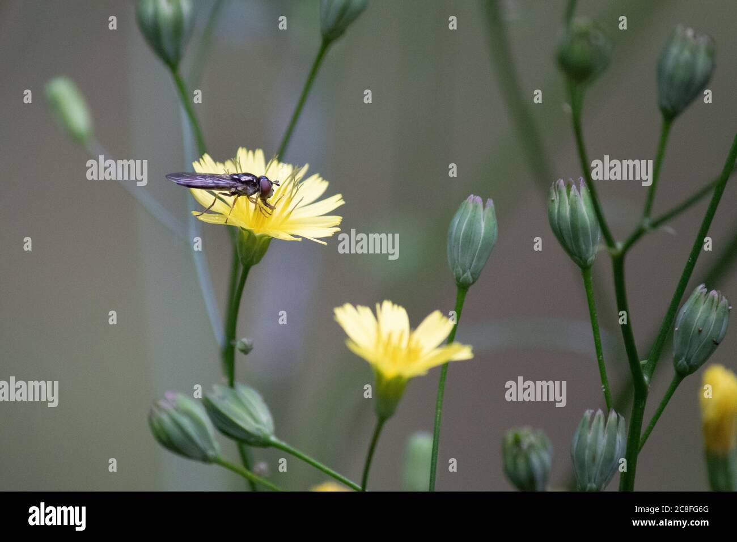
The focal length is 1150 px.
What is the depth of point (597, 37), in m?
0.113
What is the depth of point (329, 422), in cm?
14.1
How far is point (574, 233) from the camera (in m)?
0.099
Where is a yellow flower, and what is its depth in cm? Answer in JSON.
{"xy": [284, 198], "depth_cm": 11.1}
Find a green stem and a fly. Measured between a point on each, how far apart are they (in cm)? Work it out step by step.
Green stem: at (441, 391), depth ≈ 9.1 cm
Fly: at (231, 186), depth ≈ 10.7 cm
Difference across the image ≈ 2.5 cm
Depth difference = 10.7 - 9.1 = 1.6 cm
Straight-line distance = sqrt(difference across the image^2 + depth difference^2) = sqrt(2.5^2 + 1.6^2) = 3.0 cm
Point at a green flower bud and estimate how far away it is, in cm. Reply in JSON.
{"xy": [683, 70], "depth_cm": 10.8}
